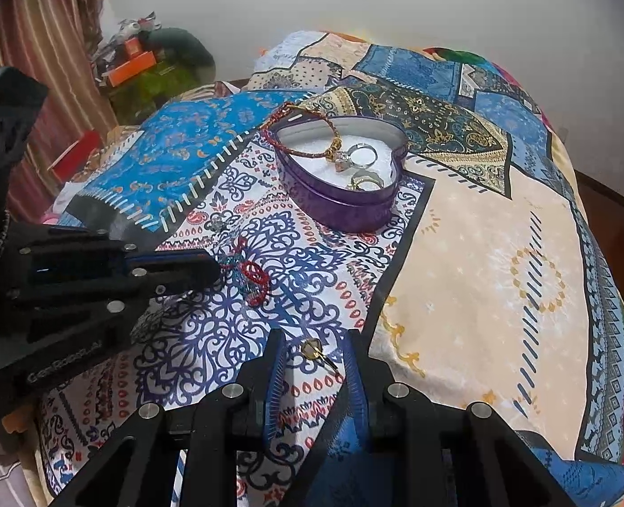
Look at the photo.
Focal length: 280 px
Does the camera see the surface at (389, 113) at a greater distance than the surface at (94, 373)?
A: Yes B: No
Answer: A
what is distance of the surface at (280, 162) to the camera
A: 37.7 cm B: 18.8 cm
Answer: B
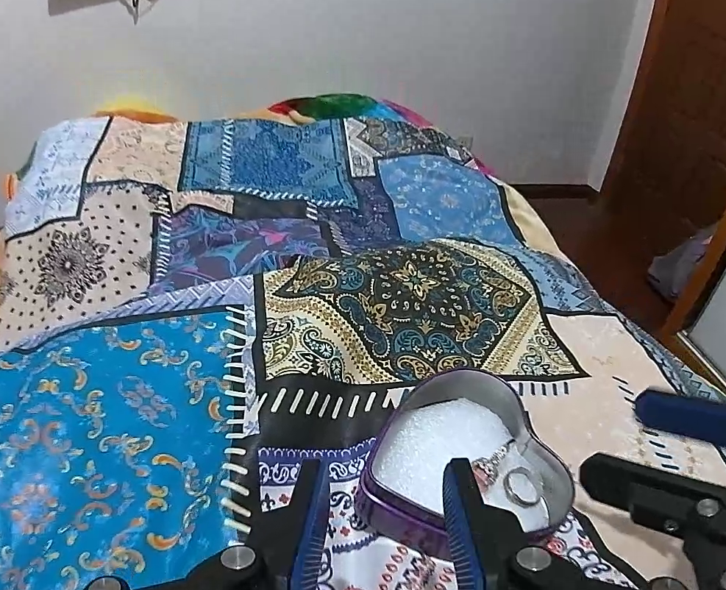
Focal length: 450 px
Does the camera see the surface at (57, 560) at a greater distance than the surface at (335, 36)?
A: Yes B: No
Answer: B
what is distance of the surface at (382, 577) to the camera
A: 25.8 cm B: 17.5 cm
Answer: B
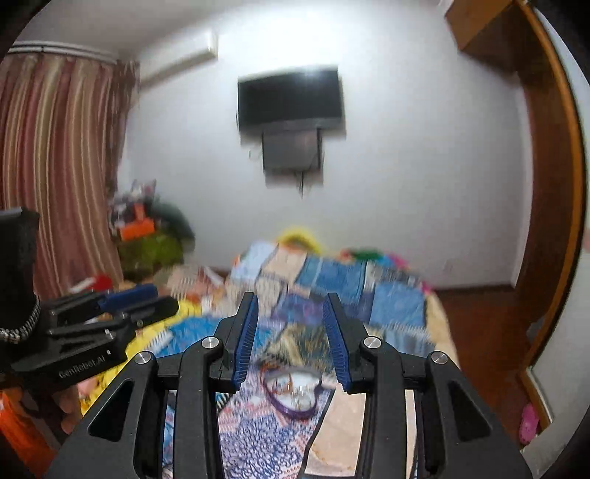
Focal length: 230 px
Does the camera see the surface at (262, 338) at a greater distance than the surface at (454, 150)?
A: No B: Yes
Answer: A
what is distance of the surface at (427, 143) to the camera
A: 252.5 cm B: 126.7 cm
Answer: B
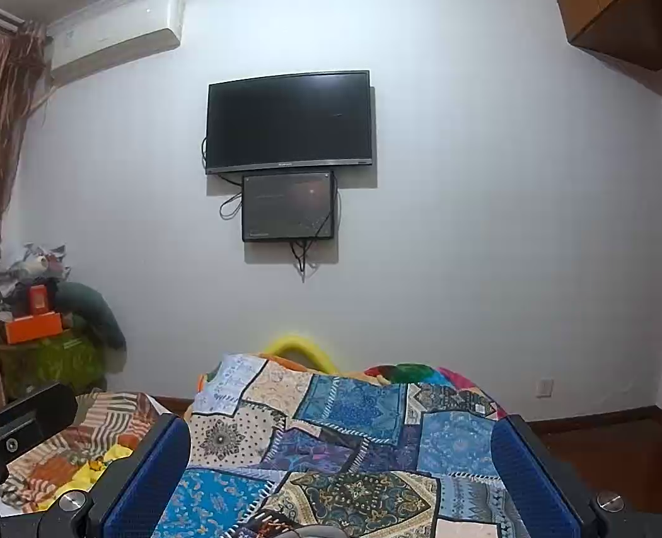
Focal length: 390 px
Does the camera see the surface at (309, 24) at a greater distance than the surface at (645, 484)?
A: Yes B: No
Answer: A
what is distance of the surface at (407, 212) to the camera
A: 165.5 cm B: 245.9 cm
Answer: A
